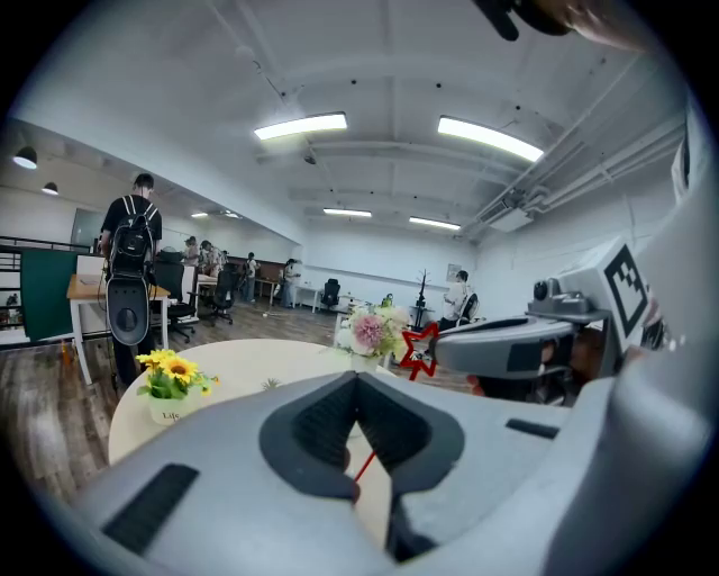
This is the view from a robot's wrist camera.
How far is point column 334, row 161 from me, looking through this camera? Round it.
Answer:
2.8 m
need distance point column 285, row 326 to the round table near column 258, row 365
Round it.
Answer:
2.8 m
Based on this photo, what's the distance between point column 454, row 182 and point column 427, row 306? Round it.
Answer:
3.3 m
Point to the pink bouquet.
Answer:
column 369, row 331
